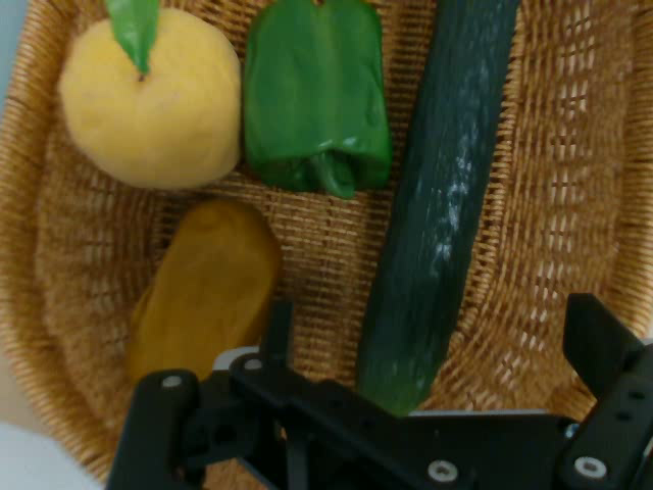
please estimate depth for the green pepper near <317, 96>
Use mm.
Looks like 251 mm.
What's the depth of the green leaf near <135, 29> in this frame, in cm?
25.0 cm, roughly.
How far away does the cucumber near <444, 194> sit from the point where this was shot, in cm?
26.2 cm.
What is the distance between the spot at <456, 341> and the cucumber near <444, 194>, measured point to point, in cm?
Close to 7.6 cm.
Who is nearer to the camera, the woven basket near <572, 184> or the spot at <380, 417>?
Pretty sure it's the spot at <380, 417>.
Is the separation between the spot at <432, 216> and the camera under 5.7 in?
No.
